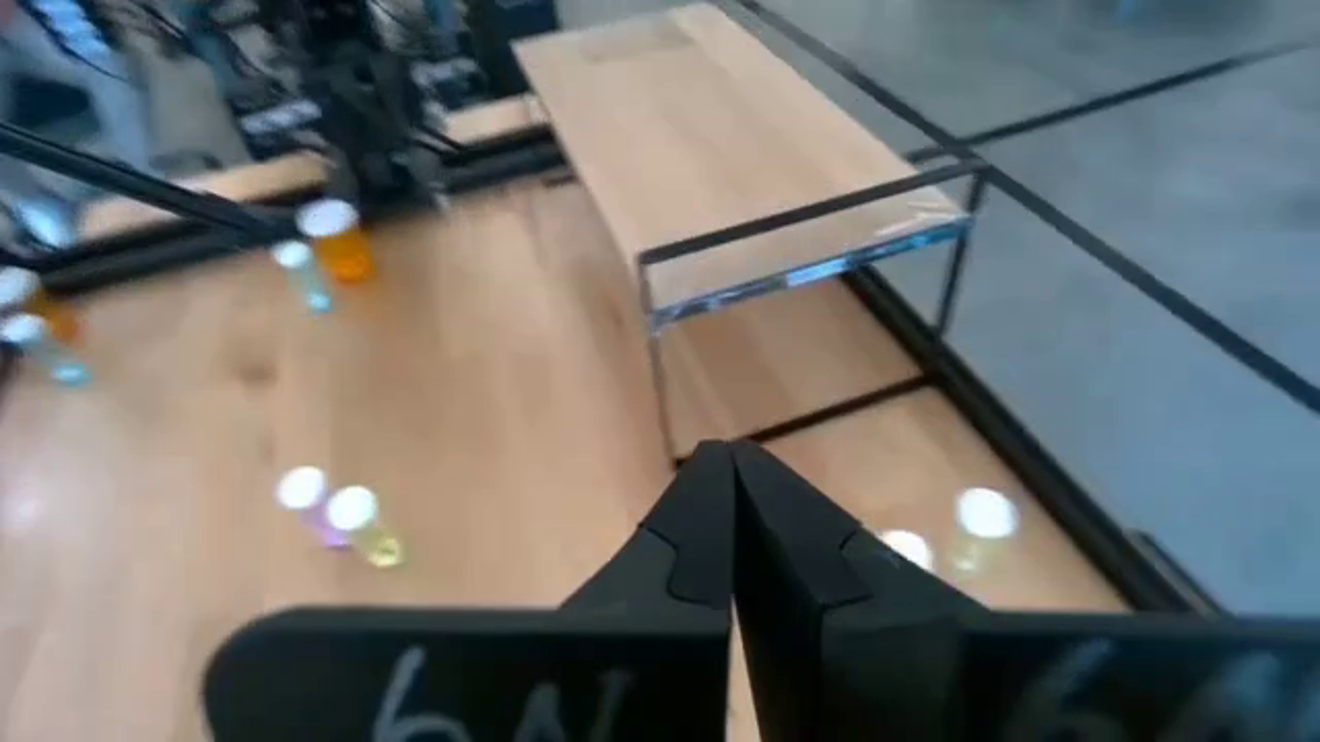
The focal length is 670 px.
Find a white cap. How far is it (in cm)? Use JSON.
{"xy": [986, 512], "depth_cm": 34.8}
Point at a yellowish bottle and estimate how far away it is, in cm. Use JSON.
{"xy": [355, 508], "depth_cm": 38.9}
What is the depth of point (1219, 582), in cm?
114.6
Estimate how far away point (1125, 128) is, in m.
2.142
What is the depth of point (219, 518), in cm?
46.9
